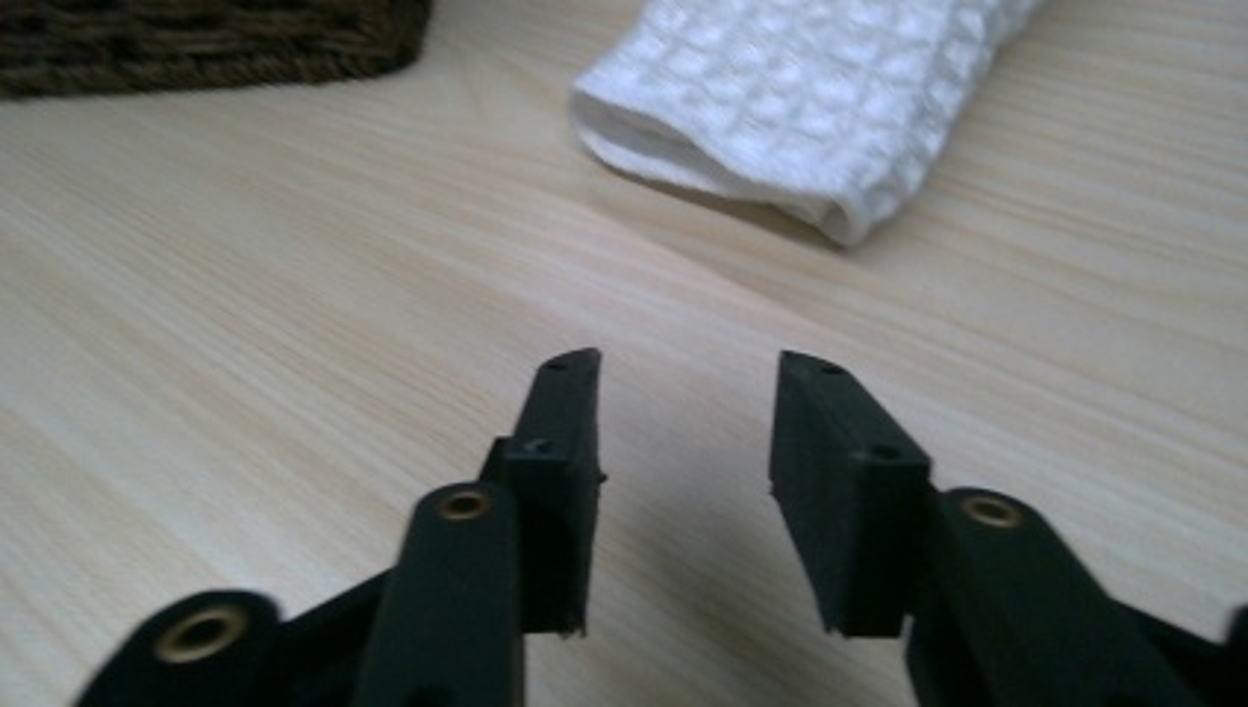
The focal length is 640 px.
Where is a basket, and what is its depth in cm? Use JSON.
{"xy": [80, 45], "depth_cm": 19.3}
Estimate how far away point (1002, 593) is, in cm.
5.5
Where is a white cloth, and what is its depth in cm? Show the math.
Position in the image: (778, 101)
Edge pixels: (575, 122), (952, 122)
Span in the image = 952 - 575 = 377 px
Actual span ≈ 8.9 cm
Depth = focal length · actual span / span in the image = 640 · 8.9 / 377 = 15.1 cm
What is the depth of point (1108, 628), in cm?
5.2
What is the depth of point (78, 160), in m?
0.186
